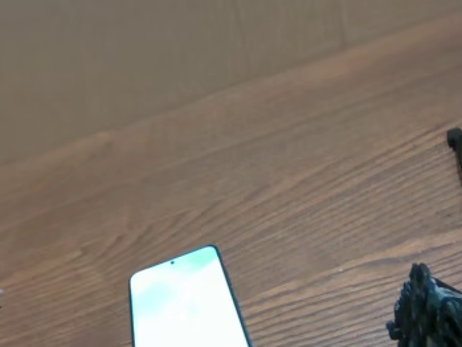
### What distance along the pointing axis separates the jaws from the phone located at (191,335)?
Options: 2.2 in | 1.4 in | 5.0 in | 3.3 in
5.0 in

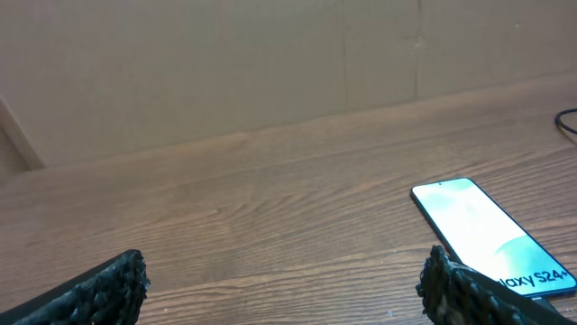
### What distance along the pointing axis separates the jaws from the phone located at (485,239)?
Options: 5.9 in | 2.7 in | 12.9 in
5.9 in

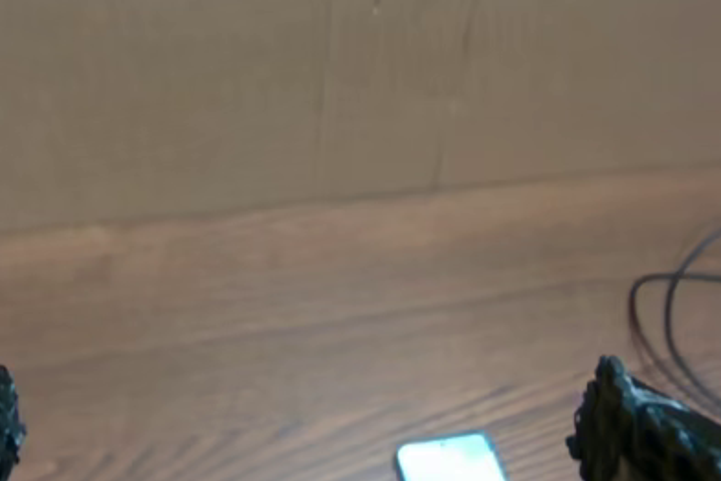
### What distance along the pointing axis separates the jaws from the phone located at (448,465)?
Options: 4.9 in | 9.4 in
9.4 in

